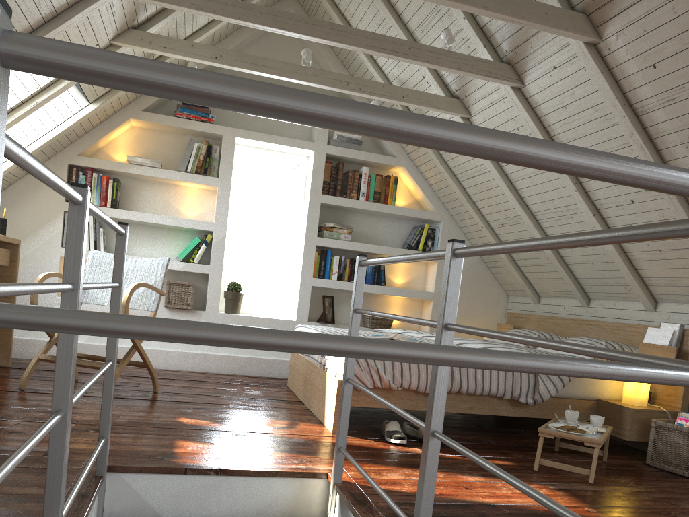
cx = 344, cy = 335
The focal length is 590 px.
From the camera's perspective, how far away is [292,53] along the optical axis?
4669 mm

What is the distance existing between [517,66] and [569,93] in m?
0.33

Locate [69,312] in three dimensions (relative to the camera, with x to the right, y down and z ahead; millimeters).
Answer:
(-184, -15, 395)

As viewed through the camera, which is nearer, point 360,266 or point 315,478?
point 360,266

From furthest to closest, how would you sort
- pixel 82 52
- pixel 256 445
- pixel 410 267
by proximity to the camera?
pixel 410 267, pixel 256 445, pixel 82 52

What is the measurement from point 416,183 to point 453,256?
364cm

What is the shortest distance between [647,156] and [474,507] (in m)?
1.82

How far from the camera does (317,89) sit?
15.6ft

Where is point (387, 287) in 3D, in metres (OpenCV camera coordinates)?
(0.35, -0.39, 4.83)

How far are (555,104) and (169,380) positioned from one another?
111 inches

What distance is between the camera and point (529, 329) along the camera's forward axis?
425 centimetres

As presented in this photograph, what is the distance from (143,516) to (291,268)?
298 cm

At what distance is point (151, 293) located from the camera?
11.2 ft

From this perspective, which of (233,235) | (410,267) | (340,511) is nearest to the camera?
(340,511)

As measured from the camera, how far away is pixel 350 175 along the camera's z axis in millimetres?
4713

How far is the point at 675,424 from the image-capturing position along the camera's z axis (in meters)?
2.90

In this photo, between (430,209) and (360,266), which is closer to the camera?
(360,266)

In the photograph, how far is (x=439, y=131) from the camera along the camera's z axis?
1.45 ft

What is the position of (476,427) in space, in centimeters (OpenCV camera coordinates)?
(78, 54, 348)

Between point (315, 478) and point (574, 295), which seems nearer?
point (315, 478)

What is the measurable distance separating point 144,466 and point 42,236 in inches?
109

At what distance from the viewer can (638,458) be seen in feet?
10.2

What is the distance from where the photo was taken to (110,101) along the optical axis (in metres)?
3.80
